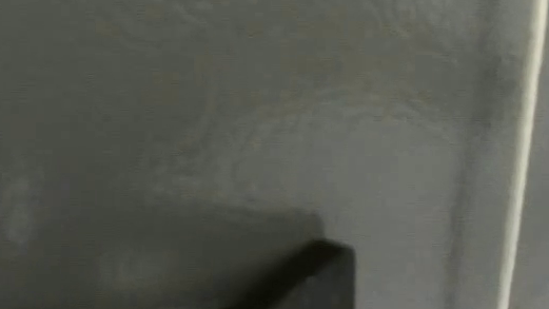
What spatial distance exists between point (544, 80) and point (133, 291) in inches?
3.31

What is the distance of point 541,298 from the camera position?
0.18m

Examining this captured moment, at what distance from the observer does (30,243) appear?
10.4cm

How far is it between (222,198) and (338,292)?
2.9 cm

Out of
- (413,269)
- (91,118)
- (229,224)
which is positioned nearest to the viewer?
(91,118)

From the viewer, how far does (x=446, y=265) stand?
0.515 feet

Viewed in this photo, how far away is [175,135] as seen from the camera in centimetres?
10.7

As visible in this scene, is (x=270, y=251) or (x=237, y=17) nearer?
(x=237, y=17)

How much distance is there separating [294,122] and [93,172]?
31 millimetres

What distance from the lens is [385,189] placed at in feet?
0.45

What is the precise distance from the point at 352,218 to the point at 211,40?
0.05m

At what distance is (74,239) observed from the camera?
10.7 centimetres

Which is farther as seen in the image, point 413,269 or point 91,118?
point 413,269

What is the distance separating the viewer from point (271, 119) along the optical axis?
0.12 m

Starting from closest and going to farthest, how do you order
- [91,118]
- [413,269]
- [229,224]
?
[91,118]
[229,224]
[413,269]

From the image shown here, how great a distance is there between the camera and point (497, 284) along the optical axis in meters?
0.17

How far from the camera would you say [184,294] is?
122 mm

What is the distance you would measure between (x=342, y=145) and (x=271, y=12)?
0.094 feet

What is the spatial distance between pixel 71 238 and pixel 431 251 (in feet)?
0.24

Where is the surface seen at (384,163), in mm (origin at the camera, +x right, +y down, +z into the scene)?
(19, 2, 133)

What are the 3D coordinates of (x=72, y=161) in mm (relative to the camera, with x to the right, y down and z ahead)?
(-25, 1, 101)

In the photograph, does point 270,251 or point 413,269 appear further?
point 413,269

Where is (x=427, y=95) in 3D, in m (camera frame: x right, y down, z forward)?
(0.026, -0.010, 0.130)
